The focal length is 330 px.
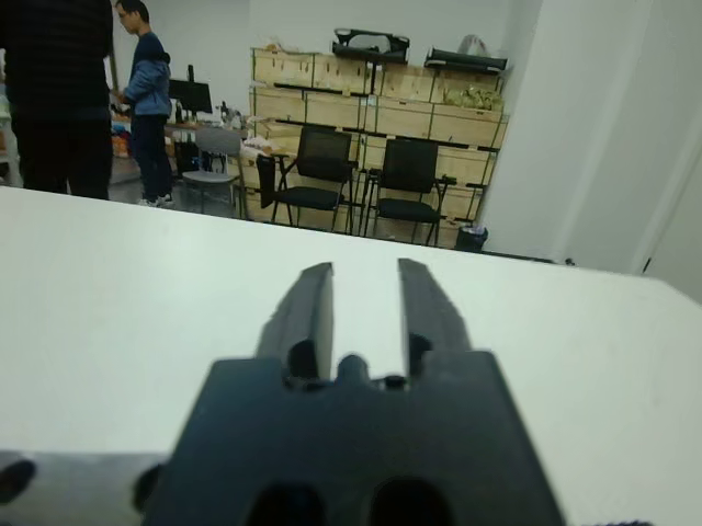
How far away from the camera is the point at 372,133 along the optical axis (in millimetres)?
2591

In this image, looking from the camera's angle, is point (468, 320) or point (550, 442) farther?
point (468, 320)

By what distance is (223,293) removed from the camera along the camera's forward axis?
15.54 inches

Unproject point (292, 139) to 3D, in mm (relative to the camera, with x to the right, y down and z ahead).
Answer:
(-591, -1201, 2757)

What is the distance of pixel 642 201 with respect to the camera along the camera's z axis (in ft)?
7.849

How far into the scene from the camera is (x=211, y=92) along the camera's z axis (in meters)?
3.359

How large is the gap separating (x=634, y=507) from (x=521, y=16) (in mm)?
3148

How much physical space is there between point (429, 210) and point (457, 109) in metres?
0.835

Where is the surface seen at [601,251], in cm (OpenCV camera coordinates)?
(190.2, -23.7, 257.5)

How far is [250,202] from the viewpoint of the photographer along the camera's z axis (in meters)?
2.646

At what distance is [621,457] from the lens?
9.81 inches

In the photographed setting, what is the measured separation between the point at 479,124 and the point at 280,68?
1.645 m

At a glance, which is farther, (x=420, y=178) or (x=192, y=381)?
(x=420, y=178)

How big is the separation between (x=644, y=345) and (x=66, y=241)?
80.4 centimetres

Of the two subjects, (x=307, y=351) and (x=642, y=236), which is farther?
(x=642, y=236)

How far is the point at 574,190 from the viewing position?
2458 millimetres

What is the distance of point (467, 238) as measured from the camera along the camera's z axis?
2.609 m

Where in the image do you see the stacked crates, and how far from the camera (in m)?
[373,92], 2.587 m
